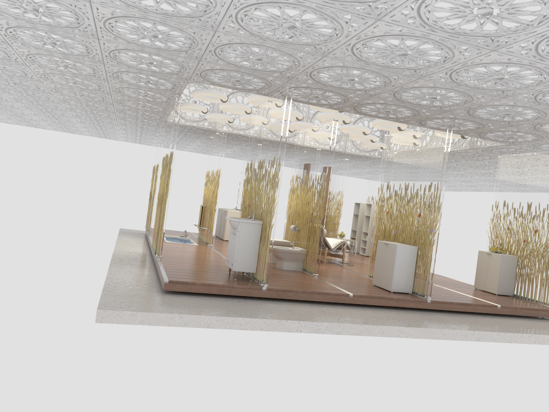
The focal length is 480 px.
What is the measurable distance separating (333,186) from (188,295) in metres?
8.41

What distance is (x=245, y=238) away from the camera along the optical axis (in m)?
6.43

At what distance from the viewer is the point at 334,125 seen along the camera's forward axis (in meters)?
7.90

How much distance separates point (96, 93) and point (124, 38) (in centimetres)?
407

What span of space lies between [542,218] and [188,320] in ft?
21.1

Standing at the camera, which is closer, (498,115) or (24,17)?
(24,17)

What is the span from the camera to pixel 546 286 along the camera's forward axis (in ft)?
26.0

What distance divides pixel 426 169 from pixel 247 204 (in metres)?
2.80

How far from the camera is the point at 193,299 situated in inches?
223

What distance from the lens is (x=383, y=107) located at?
744cm

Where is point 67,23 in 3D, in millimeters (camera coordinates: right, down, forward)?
(-2335, -2057, 5357)

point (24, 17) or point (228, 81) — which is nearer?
point (24, 17)

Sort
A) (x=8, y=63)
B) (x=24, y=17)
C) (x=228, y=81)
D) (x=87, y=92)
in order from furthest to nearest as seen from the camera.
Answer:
(x=87, y=92) > (x=8, y=63) > (x=228, y=81) > (x=24, y=17)

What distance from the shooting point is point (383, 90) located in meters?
6.40

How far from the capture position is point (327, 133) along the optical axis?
26.0 ft

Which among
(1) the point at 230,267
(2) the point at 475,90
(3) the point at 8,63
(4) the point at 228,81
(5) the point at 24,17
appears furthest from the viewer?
(3) the point at 8,63

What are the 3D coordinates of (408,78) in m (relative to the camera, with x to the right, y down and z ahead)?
(1.61, -1.54, 5.71)

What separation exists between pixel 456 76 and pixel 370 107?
2.15m

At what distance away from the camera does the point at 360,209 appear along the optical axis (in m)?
13.9

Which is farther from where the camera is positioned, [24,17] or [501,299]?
[501,299]

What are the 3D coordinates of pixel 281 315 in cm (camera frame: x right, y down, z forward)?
(8, 125, 545)

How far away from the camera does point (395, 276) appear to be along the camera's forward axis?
714cm

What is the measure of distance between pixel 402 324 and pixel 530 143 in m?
4.95
